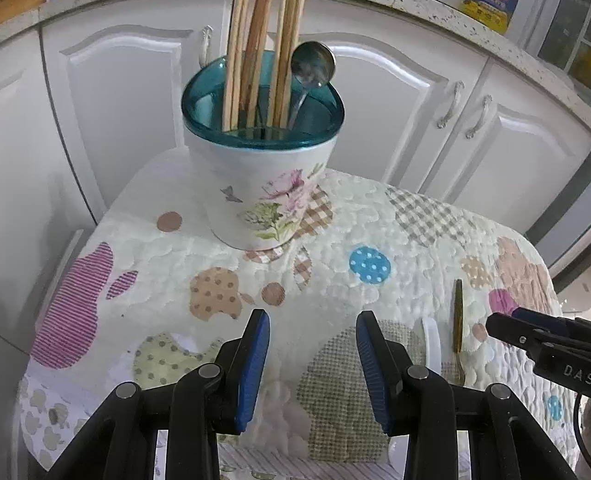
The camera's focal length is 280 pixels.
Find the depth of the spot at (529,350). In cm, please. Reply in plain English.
The distance from the camera to the spot at (529,350) is 12.7 centimeters.

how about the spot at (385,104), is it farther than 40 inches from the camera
nope

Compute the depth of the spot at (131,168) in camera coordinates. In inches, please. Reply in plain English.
Seen from the camera, the spot at (131,168) lies at a depth of 23.2 inches.

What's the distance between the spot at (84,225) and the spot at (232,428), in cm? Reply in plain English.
The direct distance between the spot at (84,225) and the spot at (232,428) works out to 88.7 centimeters.

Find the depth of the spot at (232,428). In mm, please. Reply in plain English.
The z-distance from the camera to the spot at (232,428) is 61 millimeters.

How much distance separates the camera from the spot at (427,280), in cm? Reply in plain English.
Along the camera's viewing axis, the spot at (427,280) is 25.9 centimeters out.

